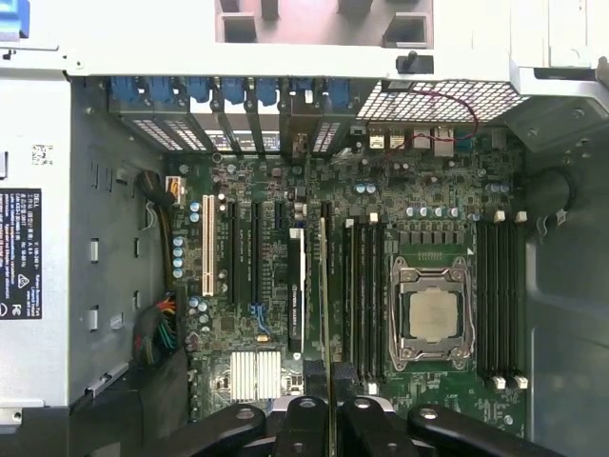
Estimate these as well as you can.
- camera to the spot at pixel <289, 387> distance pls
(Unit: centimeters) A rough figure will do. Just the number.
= 33
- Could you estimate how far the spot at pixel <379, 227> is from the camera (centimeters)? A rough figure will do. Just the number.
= 34
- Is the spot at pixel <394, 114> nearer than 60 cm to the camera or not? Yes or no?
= yes
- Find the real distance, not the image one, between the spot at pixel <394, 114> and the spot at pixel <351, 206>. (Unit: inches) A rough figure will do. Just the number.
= 3
